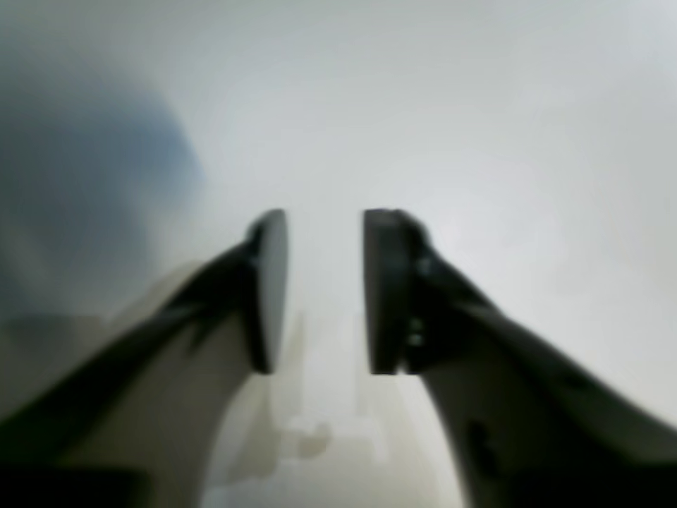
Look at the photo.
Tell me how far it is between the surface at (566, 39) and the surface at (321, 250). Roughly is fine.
~7 inches
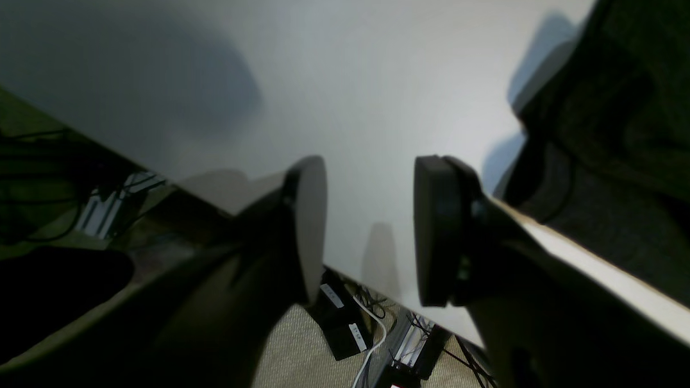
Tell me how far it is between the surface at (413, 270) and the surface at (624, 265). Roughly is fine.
~5 inches
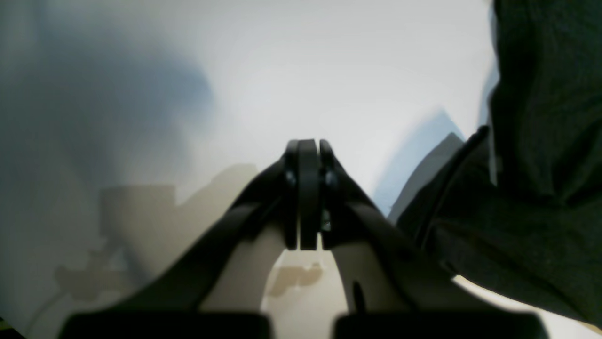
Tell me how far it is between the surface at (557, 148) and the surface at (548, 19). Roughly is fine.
~4 inches
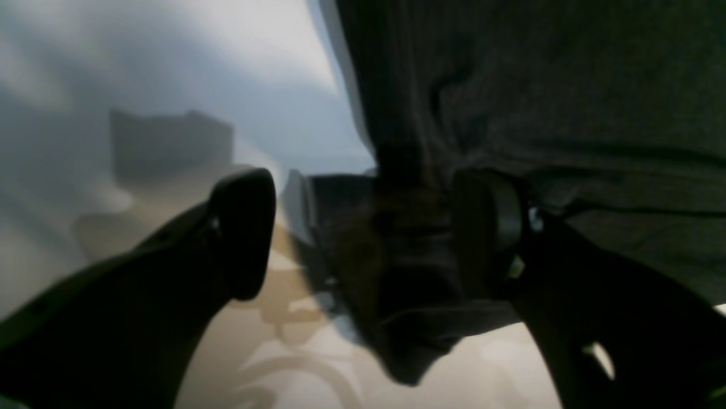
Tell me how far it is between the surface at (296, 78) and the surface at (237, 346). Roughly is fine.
~6 inches
